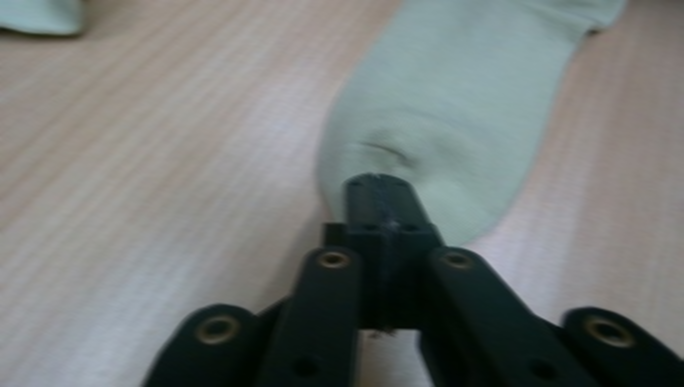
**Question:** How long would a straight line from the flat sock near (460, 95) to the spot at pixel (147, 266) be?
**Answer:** The estimated distance from the spot at pixel (147, 266) to the flat sock near (460, 95) is 4.8 inches.

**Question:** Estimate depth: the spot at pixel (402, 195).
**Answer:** In camera coordinates, the spot at pixel (402, 195) has a depth of 3.4 inches.

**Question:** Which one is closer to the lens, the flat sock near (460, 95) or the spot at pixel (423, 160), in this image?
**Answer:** For the flat sock near (460, 95) versus the spot at pixel (423, 160), closer to the camera is the spot at pixel (423, 160).

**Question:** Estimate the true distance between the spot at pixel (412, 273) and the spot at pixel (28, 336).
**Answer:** The actual distance between the spot at pixel (412, 273) and the spot at pixel (28, 336) is close to 4.0 inches.

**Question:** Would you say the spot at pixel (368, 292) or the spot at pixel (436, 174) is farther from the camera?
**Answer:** In terms of distance to the camera, between the spot at pixel (368, 292) and the spot at pixel (436, 174) the larger belongs to the spot at pixel (436, 174).

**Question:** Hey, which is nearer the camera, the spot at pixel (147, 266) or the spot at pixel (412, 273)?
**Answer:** Comparing the spot at pixel (147, 266) with the spot at pixel (412, 273), the nearer to the camera is the spot at pixel (412, 273).

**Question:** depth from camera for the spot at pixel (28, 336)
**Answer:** Measured from the camera, the spot at pixel (28, 336) is 3.6 inches away.

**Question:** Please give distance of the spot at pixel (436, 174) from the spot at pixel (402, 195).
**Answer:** In the real scene, the spot at pixel (436, 174) and the spot at pixel (402, 195) are separated by 0.9 inches, point to point.

